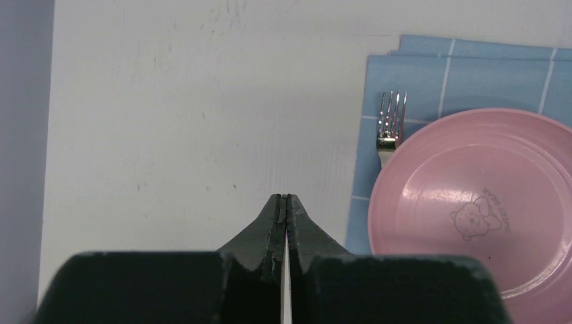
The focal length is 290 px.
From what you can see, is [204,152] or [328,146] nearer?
[328,146]

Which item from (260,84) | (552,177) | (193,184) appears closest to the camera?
(552,177)

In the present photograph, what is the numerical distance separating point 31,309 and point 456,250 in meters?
0.63

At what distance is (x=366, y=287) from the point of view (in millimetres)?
31

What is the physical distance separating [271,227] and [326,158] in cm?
21.8

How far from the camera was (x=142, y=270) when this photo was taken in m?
0.03

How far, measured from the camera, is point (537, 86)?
0.26m

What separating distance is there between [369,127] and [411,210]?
0.293ft

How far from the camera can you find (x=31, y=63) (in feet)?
1.37

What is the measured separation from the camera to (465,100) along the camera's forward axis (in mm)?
270

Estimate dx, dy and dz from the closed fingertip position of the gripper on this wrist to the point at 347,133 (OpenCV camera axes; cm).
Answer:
(6.1, -5.0, 15.3)

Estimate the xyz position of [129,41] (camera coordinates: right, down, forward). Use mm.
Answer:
(-204, -156, 369)

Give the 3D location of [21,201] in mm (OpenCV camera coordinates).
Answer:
(-397, 55, 427)

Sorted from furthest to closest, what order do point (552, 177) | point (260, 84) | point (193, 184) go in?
point (193, 184) > point (260, 84) > point (552, 177)

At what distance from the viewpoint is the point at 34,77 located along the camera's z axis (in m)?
0.42

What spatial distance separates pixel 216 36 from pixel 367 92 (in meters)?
0.19

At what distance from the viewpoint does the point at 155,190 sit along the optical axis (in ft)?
1.20

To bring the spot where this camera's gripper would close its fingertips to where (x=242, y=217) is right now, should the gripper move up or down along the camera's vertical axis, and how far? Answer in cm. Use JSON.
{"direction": "down", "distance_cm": 4.2}

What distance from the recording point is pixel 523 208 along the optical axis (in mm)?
258

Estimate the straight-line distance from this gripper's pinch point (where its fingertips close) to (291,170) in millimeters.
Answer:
170

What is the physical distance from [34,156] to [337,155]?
17.79 inches

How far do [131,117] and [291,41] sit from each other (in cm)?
22.4

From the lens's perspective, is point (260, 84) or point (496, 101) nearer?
point (496, 101)

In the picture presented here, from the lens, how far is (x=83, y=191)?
392mm

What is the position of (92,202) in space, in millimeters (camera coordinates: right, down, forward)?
(-266, 51, 389)

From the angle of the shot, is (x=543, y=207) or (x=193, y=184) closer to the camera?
(x=543, y=207)

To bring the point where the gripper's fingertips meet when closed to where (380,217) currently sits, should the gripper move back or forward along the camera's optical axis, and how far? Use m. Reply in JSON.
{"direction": "forward", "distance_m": 0.132}
